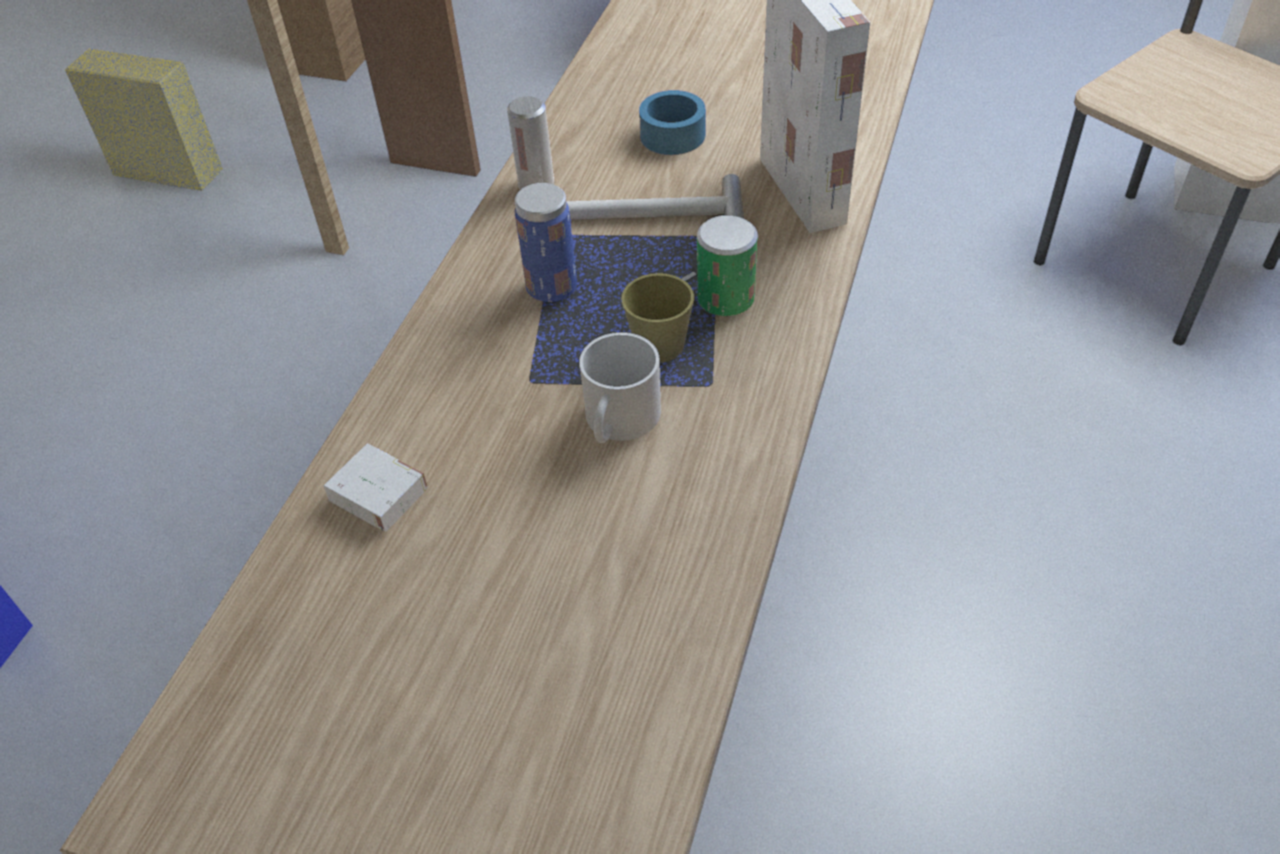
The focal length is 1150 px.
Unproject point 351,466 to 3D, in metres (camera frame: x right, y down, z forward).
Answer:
(-0.325, 0.044, 1.296)

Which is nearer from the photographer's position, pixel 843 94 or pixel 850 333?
pixel 843 94

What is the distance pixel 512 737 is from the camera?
3.602 ft

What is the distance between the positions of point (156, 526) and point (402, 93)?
4.255ft

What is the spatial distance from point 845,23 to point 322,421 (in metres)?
1.588

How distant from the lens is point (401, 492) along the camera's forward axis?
1.268 metres

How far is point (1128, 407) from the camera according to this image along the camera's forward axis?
2480 millimetres

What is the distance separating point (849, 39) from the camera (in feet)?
4.508

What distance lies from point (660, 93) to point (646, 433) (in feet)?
2.121

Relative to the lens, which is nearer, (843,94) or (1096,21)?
(843,94)

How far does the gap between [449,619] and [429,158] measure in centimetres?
218.6

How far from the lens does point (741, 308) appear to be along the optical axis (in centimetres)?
146.5

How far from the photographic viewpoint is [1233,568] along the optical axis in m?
2.196

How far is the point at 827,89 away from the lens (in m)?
1.416

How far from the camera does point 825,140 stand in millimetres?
1473

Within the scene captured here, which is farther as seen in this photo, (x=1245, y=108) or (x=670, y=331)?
(x=1245, y=108)

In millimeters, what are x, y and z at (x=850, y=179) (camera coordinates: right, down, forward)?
(280, -330, 1533)
